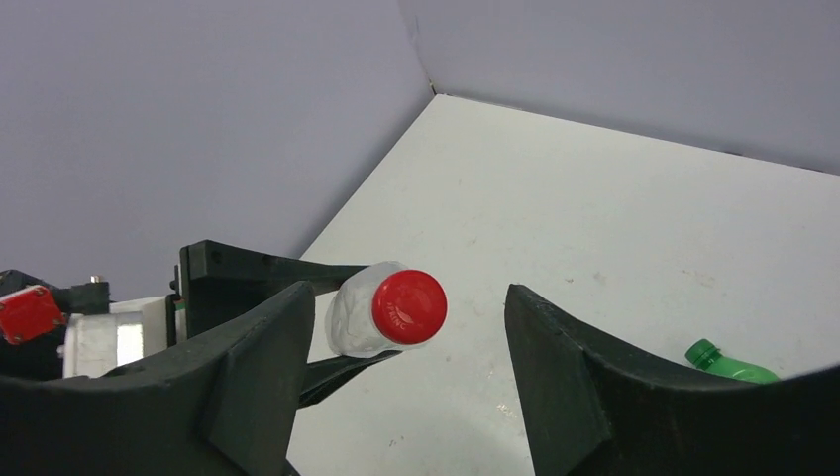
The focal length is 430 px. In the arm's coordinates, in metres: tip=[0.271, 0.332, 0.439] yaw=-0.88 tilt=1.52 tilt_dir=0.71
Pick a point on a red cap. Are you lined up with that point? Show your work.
Red cap: at (409, 297)
Where the gripper would land if lowered straight down: (435, 324)
Offset right in the picture: about -0.008 m
Offset up in the picture: about 0.009 m
Picture right, in the arm's axes = (cos(yaw), sin(yaw)) = (cos(-0.88), sin(-0.88)) = (0.637, -0.771)
Picture up, in the arm's axes = (-sin(yaw), cos(yaw)) = (0.771, 0.637)
Move = offset right * picture right + offset up * picture up = -0.008 * (0.637, -0.771) + 0.009 * (0.771, 0.637) = (0.002, 0.012) m
Goal = tip + move = (0.271, 0.332) + (0.002, 0.012) = (0.273, 0.344) m
Length of the move = sqrt(0.002^2 + 0.012^2) = 0.012 m
Lined up (within 0.02 m)? 0.012 < 0.02, so yes
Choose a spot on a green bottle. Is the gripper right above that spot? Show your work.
Green bottle: at (704, 356)
Where the gripper would land if lowered straight down: (435, 324)
Offset right in the picture: about 0.175 m
Offset up in the picture: about 0.094 m (as if seen from straight overhead; perspective puts the point's pixel below the landing spot)
Picture right, in the arm's axes = (cos(yaw), sin(yaw)) = (cos(-0.88), sin(-0.88)) = (0.637, -0.771)
Picture up, in the arm's axes = (-sin(yaw), cos(yaw)) = (0.771, 0.637)
Move = offset right * picture right + offset up * picture up = 0.175 * (0.637, -0.771) + 0.094 * (0.771, 0.637) = (0.184, -0.075) m
Goal = tip + move = (0.271, 0.332) + (0.184, -0.075) = (0.455, 0.257) m
Length of the move = sqrt(0.184^2 + (-0.075)^2) = 0.199 m
Lined up (within 0.02 m)? 0.199 >= 0.02, so no
